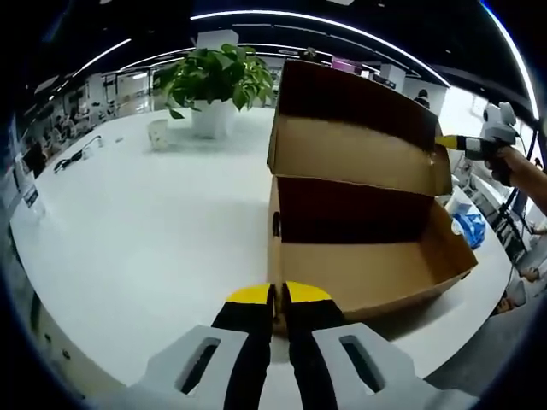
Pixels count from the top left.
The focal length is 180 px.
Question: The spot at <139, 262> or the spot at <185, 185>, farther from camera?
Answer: spot at <185, 185>

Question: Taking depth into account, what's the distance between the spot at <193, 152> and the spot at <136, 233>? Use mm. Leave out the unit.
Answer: 284

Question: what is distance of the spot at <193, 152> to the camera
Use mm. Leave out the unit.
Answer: 431

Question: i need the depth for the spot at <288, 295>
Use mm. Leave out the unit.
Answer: 92

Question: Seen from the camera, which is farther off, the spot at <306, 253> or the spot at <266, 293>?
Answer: spot at <306, 253>

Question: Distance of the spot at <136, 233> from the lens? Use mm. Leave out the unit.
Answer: 214

